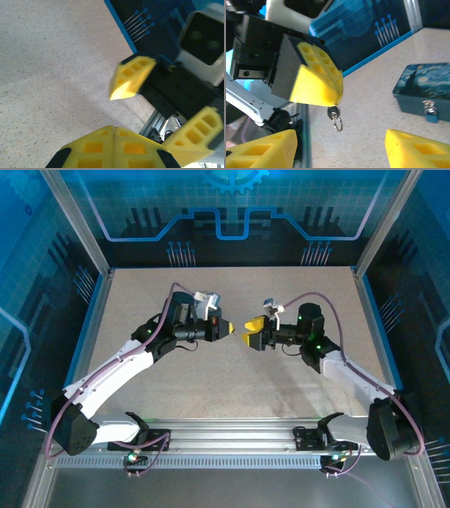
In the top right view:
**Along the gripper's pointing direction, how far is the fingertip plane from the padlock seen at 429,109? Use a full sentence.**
The forward distance from the fingertips along the tool axis to the padlock seen at 429,109 is 188 millimeters.

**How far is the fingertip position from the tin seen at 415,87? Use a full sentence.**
From the fingertips, the distance to the tin seen at 415,87 comes to 307 millimeters.

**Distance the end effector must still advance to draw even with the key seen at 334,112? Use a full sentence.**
Along where the gripper points, the separation between its tips and the key seen at 334,112 is 27 millimeters.

